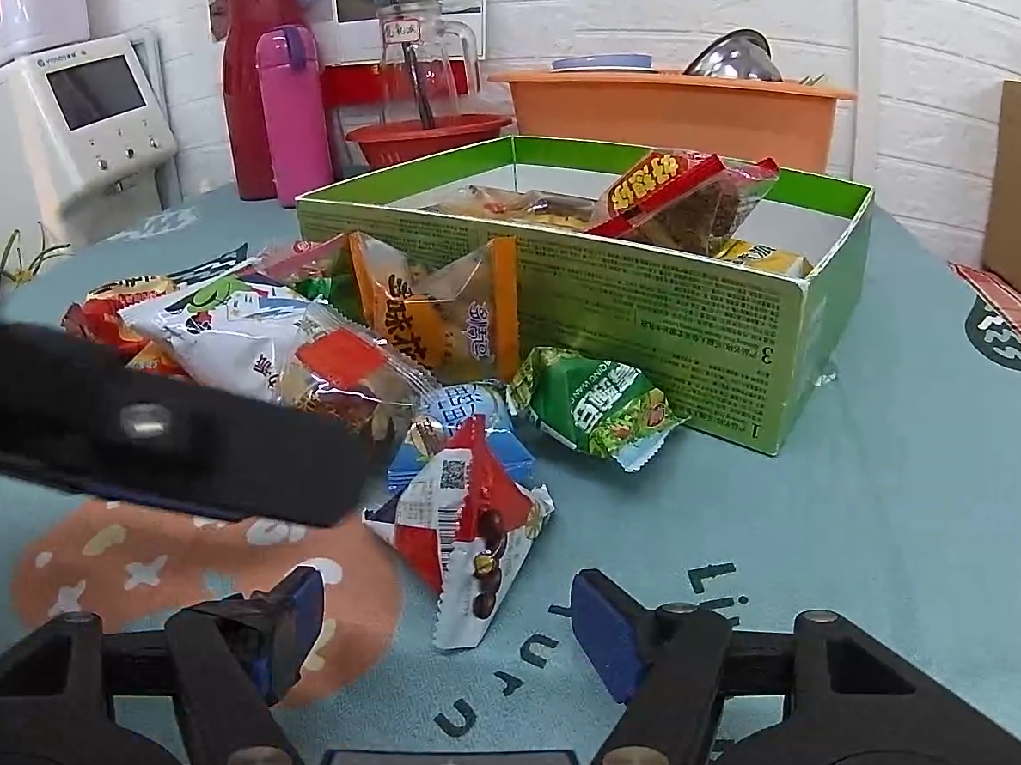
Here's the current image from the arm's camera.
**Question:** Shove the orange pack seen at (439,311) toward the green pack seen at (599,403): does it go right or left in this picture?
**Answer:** Right

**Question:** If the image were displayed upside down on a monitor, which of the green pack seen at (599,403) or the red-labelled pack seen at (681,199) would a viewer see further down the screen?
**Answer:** The red-labelled pack

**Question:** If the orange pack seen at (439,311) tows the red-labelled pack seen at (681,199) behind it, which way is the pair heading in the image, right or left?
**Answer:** Left

